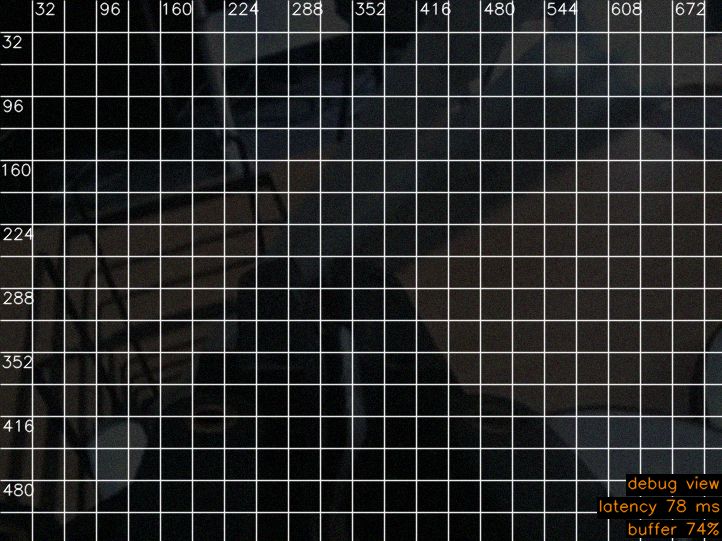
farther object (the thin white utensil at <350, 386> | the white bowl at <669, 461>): The white bowl
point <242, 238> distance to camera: 44.7cm
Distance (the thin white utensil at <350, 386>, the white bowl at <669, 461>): 15.0cm
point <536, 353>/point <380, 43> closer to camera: Point <536, 353>
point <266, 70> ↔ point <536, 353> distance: 197.7cm
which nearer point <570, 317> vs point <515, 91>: Point <515, 91>
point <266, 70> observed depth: 214.7cm
